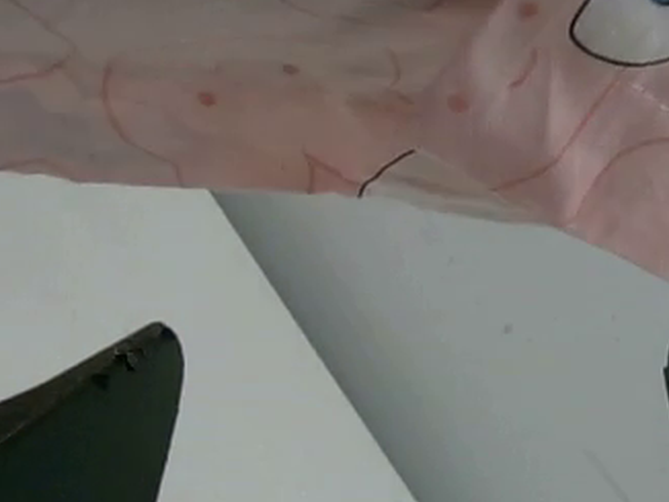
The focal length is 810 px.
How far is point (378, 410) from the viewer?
29.09 inches

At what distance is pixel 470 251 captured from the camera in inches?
26.72

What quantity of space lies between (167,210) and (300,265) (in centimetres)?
17.0

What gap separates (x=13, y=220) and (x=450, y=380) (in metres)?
0.40

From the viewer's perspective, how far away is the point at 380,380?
0.73 m

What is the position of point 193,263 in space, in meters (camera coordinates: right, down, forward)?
(-0.096, 0.008, 0.576)

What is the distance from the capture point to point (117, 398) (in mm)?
124

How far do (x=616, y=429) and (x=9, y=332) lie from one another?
50.2 centimetres

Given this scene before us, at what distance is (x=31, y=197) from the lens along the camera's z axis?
46.8 cm

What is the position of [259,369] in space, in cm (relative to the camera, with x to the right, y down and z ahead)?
(-5.1, 8.3, 58.3)

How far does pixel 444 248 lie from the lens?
68.4cm

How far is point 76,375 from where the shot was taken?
120 mm

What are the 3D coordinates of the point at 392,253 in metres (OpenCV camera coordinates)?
(0.051, 0.001, 0.697)

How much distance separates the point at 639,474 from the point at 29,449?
0.69 m

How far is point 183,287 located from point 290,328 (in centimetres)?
12.1

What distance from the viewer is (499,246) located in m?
0.67

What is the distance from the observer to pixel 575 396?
689mm

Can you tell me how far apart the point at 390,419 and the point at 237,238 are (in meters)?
0.23
